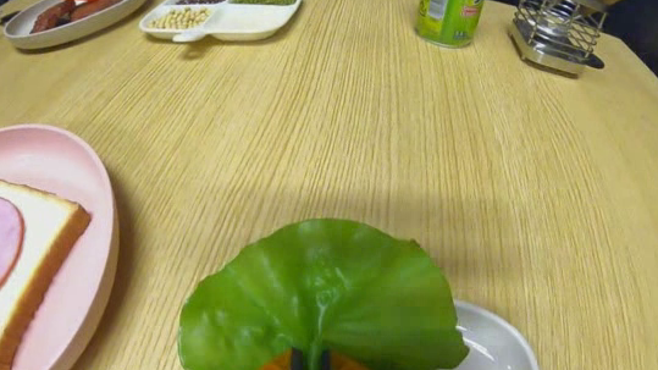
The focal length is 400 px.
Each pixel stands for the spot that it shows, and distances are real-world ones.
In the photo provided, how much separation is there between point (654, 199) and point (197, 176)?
33.6cm

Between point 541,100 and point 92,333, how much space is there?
364 millimetres

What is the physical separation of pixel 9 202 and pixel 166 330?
4.76 inches

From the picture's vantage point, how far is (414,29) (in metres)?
0.368

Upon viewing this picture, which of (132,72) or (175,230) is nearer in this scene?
(175,230)

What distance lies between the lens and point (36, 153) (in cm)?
20.5

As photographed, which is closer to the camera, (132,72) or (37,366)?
(37,366)

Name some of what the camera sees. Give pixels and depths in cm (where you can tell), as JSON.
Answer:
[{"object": "round wooden desk", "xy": [376, 131], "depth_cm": 26.3}, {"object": "leafy greens", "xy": [321, 294]}]

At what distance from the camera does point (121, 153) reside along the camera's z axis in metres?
0.240

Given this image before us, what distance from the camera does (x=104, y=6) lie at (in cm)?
39.3

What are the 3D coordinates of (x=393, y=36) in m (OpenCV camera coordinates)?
(0.063, -0.163, 0.357)

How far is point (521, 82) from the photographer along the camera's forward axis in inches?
12.65

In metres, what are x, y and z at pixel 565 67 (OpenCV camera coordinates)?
(0.231, -0.132, 0.328)

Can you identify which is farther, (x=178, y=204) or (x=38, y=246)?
(x=178, y=204)

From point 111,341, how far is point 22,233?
7.8 cm

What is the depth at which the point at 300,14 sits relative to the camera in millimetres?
384

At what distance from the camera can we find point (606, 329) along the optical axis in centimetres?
16.6

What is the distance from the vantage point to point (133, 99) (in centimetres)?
28.0
